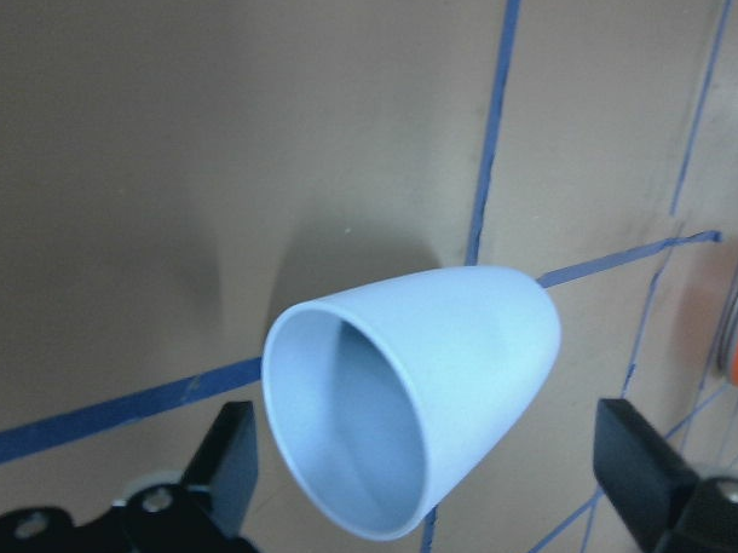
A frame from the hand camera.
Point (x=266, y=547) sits 9.6 in from the camera.
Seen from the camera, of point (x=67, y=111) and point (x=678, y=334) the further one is point (x=678, y=334).
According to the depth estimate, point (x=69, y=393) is 6.7 in from the camera.
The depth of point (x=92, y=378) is 6.8 in.
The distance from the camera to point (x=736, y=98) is 17.6 in.
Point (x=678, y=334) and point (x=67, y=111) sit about 21.4 in from each other.
